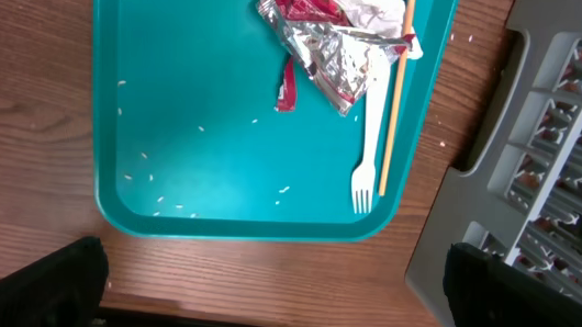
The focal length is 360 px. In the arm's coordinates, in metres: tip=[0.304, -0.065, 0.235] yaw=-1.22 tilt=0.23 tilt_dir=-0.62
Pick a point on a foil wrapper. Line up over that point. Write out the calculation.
Foil wrapper: pixel (343, 53)
Spot straight below the gripper: (224, 83)
Error right in the image ≈ 0.097 m
Error up in the image ≈ 0.029 m
Image right, in the arm's axes = (cos(yaw), sin(yaw)) = (cos(-1.22), sin(-1.22)) = (0.344, -0.939)
Image up, in the arm's axes = (-sin(yaw), cos(yaw)) = (0.939, 0.344)
Move = error right × image right + error up × image up = 0.097 × (0.344, -0.939) + 0.029 × (0.939, 0.344) = (0.061, -0.081) m
Goal = tip + move = (0.304, -0.065) + (0.061, -0.081) = (0.365, -0.146) m
Length of the move = √(0.061² + (-0.081)²) = 0.101 m
Already lined up (within 0.02 m)? 0.101 ≥ 0.02, so no
